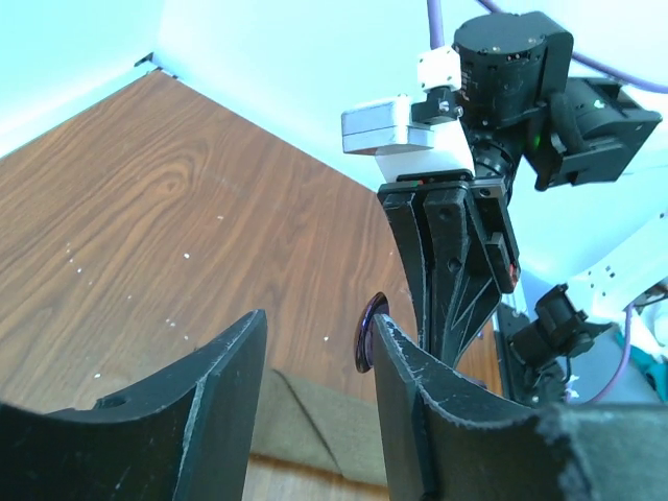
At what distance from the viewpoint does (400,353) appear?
0.335ft

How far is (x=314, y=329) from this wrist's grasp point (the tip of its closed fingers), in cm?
36.2

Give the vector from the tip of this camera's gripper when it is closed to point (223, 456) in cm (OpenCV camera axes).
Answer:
(-1.8, 2.1, -5.7)

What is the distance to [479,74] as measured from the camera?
0.832ft

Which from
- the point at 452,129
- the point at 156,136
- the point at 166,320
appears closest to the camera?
the point at 452,129

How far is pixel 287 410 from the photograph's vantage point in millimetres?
389

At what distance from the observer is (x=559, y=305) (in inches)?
22.67

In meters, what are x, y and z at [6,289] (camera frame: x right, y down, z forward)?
(-0.301, 0.032, 0.362)

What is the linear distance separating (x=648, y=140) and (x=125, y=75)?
715mm

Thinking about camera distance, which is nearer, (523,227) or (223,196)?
(223,196)

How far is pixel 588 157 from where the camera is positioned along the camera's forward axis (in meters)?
0.285

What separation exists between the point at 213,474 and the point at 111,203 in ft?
1.558

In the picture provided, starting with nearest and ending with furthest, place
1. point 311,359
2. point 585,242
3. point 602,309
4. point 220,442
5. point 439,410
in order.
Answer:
point 439,410
point 220,442
point 311,359
point 602,309
point 585,242

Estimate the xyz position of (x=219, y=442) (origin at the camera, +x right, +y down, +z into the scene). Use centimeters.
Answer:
(-2.6, 4.1, 8.7)

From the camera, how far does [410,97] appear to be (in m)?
0.209

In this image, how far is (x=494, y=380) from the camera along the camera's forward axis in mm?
603

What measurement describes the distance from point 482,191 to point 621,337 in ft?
2.707

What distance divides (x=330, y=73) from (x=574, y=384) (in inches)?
27.00

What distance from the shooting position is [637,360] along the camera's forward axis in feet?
2.728

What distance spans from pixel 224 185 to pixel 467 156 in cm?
43.3

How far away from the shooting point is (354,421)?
41.8 cm

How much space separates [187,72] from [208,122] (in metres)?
0.171

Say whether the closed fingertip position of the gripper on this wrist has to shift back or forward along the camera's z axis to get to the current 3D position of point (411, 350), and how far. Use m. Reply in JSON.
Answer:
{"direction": "back", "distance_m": 0.044}

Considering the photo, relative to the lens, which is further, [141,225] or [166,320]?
[141,225]

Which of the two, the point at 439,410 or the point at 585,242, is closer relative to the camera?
the point at 439,410

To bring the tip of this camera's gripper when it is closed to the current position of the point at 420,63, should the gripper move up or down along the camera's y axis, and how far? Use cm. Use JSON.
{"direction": "up", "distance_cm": 12.4}

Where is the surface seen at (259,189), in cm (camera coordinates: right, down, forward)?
(-12.5, -9.9, 62.5)
